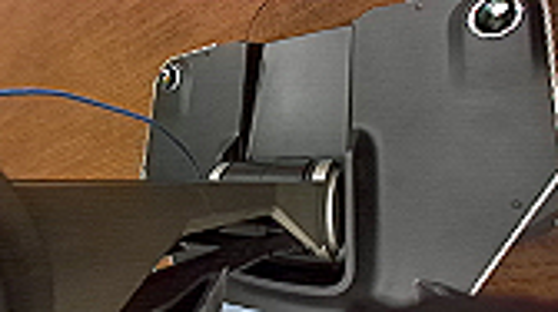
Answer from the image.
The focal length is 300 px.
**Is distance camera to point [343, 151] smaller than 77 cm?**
Yes

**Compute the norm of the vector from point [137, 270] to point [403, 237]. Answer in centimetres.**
32.2 cm

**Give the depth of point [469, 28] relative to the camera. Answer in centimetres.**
I'd estimate 37.6 cm.

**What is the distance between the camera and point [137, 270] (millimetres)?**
Roughly 146 mm from the viewpoint.

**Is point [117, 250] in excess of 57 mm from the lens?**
Yes

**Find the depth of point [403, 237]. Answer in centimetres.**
That's 37.3 cm.

